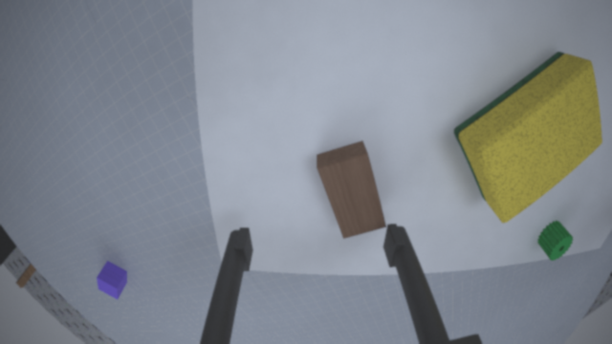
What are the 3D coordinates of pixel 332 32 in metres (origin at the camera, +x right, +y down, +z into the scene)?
(0.013, -0.068, 0.124)

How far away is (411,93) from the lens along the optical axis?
13.8 cm

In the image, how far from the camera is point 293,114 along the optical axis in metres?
0.146

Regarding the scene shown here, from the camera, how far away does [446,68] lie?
13.0 cm

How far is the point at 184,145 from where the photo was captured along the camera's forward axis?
15.6 cm

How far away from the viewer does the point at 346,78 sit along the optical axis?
136 mm

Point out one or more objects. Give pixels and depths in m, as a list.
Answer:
- cube [112,280]: 0.204 m
- sponge [533,134]: 0.113 m
- block [351,189]: 0.148 m
- gear [555,240]: 0.171 m

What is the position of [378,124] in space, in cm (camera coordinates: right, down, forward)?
(3.9, -2.6, 14.7)

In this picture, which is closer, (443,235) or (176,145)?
(176,145)

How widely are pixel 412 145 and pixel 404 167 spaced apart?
15 mm

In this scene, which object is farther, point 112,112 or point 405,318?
point 405,318

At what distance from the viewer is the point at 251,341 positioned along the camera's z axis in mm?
271

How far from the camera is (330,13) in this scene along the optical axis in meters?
0.120

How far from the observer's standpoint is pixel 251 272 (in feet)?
0.684

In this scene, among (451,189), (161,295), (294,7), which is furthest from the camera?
(161,295)

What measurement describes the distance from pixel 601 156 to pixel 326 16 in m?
0.259

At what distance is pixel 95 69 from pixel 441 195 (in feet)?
0.769

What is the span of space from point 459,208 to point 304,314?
164 mm
